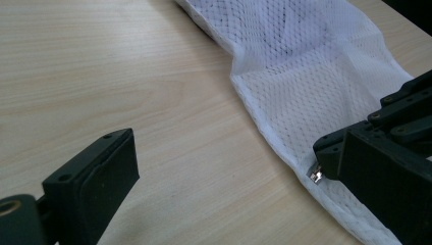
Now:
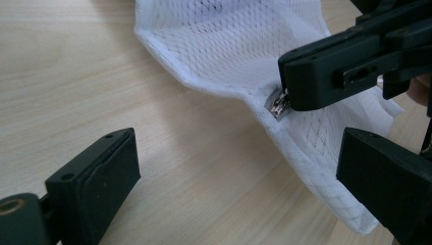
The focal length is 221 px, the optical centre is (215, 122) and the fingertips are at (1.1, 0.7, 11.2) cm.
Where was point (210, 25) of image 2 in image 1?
[283, 66]
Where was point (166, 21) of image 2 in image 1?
[251, 67]
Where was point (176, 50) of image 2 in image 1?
[256, 89]
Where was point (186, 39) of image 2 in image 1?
[264, 79]
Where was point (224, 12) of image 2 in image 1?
[294, 55]
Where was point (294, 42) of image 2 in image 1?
[357, 76]
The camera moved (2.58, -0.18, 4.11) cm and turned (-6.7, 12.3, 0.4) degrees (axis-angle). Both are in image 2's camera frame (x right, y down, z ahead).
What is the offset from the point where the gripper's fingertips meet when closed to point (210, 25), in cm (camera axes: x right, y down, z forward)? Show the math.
Match in image 1: (283, 66)
Lens distortion: small
Without the rotation = (283, 66) rotated by (6.7, -12.3, -0.4) degrees = (235, 40)
Parallax in x = 235 - 210 = 25 px
Pixels from centre = 235 - 215 = 20 px
Depth = (focal length × move right - pixels from centre × move ahead) / parallax = (221 × 2.58 - 20 × 4.11) / 25 = (570.18 - 82.2) / 25 = 487.98 / 25 = 19.5 cm
Right of the camera = (x - centre x) × depth / focal length = (210 - 215) × 19.5 / 221 = -0.4 cm
Down from the camera = (y - centre y) × depth / focal length = (25 - 122) × 19.5 / 221 = -8.6 cm
From the fingertips = (right, down, depth) - fingertips = (-0.4, -8.6, 19.5) - (1.1, 0.7, 11.2) = (-1.5, -9.3, 8.3) cm
Between the fingers? no
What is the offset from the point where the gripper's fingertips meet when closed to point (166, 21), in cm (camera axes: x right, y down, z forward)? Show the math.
Match in image 1: (251, 67)
Lens distortion: small
Without the rotation = (251, 67) rotated by (6.7, -12.3, -0.4) degrees = (203, 39)
Parallax in x = 203 - 166 = 37 px
Pixels from centre = 203 - 215 = -12 px
Depth = (focal length × move right - pixels from centre × move ahead) / parallax = (221 × 2.58 - (-12) × 4.11) / 37 = (570.18 - (-49.32)) / 37 = 619.5 / 37 = 16.7 cm
Right of the camera = (x - centre x) × depth / focal length = (166 - 215) × 16.7 / 221 = -3.7 cm
Down from the camera = (y - centre y) × depth / focal length = (21 - 122) × 16.7 / 221 = -7.6 cm
From the fingertips = (right, down, depth) - fingertips = (-3.7, -7.6, 16.7) - (1.1, 0.7, 11.2) = (-4.8, -8.3, 5.5) cm
Between the fingers? no
